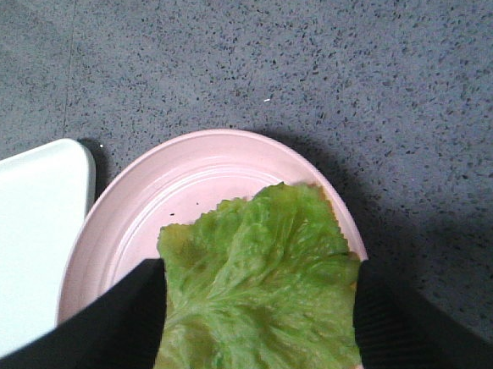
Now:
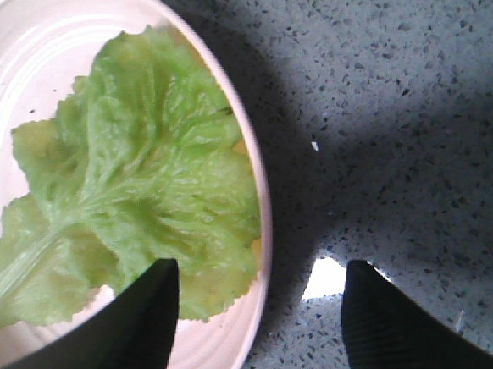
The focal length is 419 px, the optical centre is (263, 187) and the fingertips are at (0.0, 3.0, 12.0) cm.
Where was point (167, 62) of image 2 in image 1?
[307, 209]
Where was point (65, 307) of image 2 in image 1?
out of view
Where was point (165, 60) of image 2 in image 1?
[306, 208]
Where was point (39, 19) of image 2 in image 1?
[206, 153]
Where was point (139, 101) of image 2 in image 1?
[279, 232]
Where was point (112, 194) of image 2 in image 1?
[236, 297]
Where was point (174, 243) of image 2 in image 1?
[278, 351]
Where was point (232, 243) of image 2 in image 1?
[331, 364]
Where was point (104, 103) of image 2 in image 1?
[254, 228]
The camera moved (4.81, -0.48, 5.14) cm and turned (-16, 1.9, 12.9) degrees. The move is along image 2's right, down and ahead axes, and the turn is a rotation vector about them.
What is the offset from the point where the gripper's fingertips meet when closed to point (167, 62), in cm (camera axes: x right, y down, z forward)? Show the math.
Same point in image 1: (307, 209)
Lens distortion: small
Without the rotation = (307, 209) rotated by (16, -1.9, -12.9) degrees = (285, 82)
Parallax in x = 285 − 167 = 118 px
Pixels from centre = 285 − 263 = 22 px
Depth = (focal length × move right − pixels from centre × move ahead) ÷ parallax = (419 × 4.81 − 22 × 5.14) ÷ 118 = (2015.39 − 113.08) ÷ 118 = 1902.31 ÷ 118 = 16.1 cm
Right of the camera = (x − centre x) × depth ÷ focal length = (167 − 263) × 16.1 ÷ 419 = -3.7 cm
Down from the camera = (y − centre y) × depth ÷ focal length = (62 − 187) × 16.1 ÷ 419 = -4.8 cm
Offset = (right, down, depth) − fingertips = (-3.7, -4.8, 16.1) − (0.0, 3.0, 12.0) = (-3.7, -7.8, 4.1) cm
Would the fingertips close on that exact spot? no
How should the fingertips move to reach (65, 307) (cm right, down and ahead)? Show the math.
Same point in image 1: out of view, so can't triangulate
Depth ≈ 21.3 cm
Right of the camera = (x − centre x) × depth ÷ focal length = (65 − 263) × 21.3 ÷ 419 = -10.1 cm
Down from the camera = (y − centre y) × depth ÷ focal length = (307 − 187) × 21.3 ÷ 419 = 6.1 cm
Offset = (right, down, depth) − fingertips = (-10.1, 6.1, 21.3) − (0.0, 3.0, 12.0) = (-10.1, 3.1, 9.3) cm
Would the fingertips close on that exact spot? no
